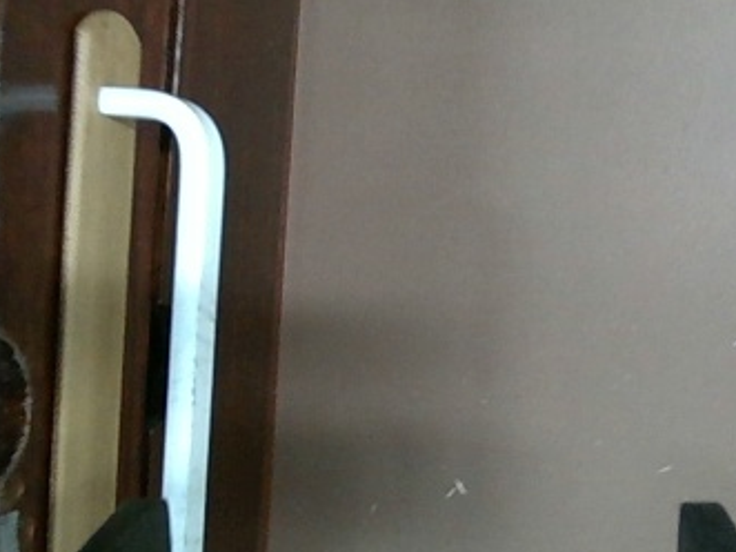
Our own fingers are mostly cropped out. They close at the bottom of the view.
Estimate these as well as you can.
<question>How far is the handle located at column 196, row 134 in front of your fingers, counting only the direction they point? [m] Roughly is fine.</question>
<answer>0.07 m</answer>
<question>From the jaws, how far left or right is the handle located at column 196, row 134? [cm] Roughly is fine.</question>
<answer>left by 6 cm</answer>
